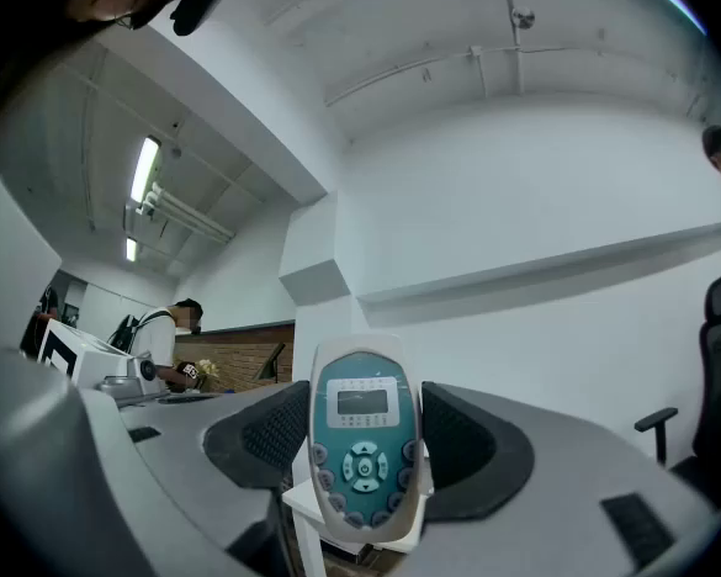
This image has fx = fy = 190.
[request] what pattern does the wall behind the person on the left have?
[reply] brown brick pattern
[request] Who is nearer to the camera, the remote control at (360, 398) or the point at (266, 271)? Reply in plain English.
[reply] The remote control at (360, 398) is the nearer one.
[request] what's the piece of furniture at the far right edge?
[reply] a black office chair
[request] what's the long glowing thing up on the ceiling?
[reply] a tube light fixture
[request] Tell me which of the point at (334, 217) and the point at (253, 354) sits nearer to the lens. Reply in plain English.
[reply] Should be the point at (334, 217).
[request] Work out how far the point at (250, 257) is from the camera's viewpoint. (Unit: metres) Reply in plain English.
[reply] That's 1.84 meters.
